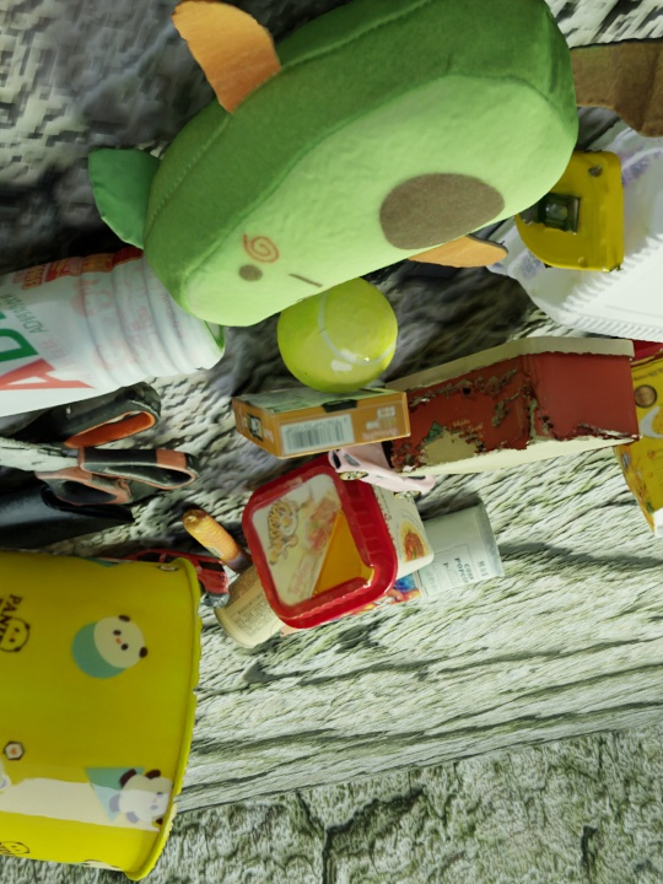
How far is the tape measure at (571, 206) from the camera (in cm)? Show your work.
Endpoints: (575, 151), (574, 270)
Actual span ≈ 5.9 cm
Span in pixels = √((575 - 574)² + (270 - 151)²) = 119 px
Focal length ≈ 1130 px
Distance from the camera = focal length · actual span / span in pixels = 1130 · 5.9 / 119 = 56.0 cm
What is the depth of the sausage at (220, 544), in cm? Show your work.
Endpoints: (185, 511), (247, 568)
Actual span ≈ 7.1 cm
Span in pixels = √((247 - 185)² + (568 - 511)²) = 84 px
Distance from the camera = focal length · actual span / span in pixels = 1130 · 7.1 / 84 = 95.5 cm
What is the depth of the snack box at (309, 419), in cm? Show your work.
Endpoints: (237, 430), (407, 407)
Actual span ≈ 10.1 cm
Span in pixels = √((407 - 237)² + (430 - 407)²) = 172 px
Distance from the camera = focal length · actual span / span in pixels = 1130 · 10.1 / 172 = 66.4 cm
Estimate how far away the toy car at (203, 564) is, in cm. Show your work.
Endpoints: (112, 556), (218, 606)
Actual span ≈ 9.8 cm
Span in pixels = √((218 - 112)² + (606 - 556)²) = 117 px
Distance from the camera = focal length · actual span / span in pixels = 1130 · 9.8 / 117 = 94.6 cm
